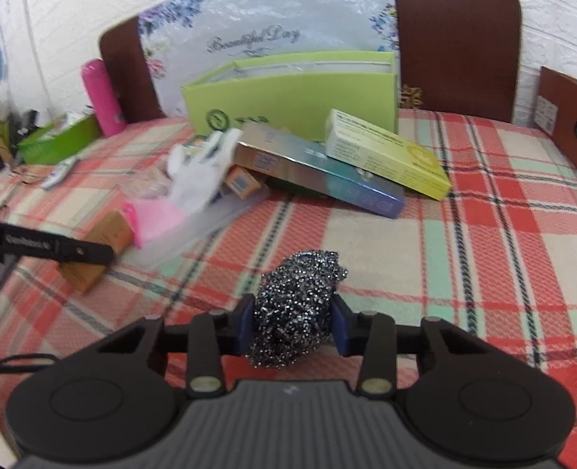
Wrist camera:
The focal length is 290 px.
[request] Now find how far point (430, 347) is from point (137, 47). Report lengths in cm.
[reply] 69.0
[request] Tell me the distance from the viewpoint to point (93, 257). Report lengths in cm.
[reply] 19.1
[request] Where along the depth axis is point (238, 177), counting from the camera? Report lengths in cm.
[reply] 24.7
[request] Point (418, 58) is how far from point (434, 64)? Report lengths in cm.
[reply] 2.8
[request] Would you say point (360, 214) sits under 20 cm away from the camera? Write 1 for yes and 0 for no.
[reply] 0
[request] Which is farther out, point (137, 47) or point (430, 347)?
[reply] point (137, 47)
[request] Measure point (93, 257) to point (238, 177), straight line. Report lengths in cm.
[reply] 14.0
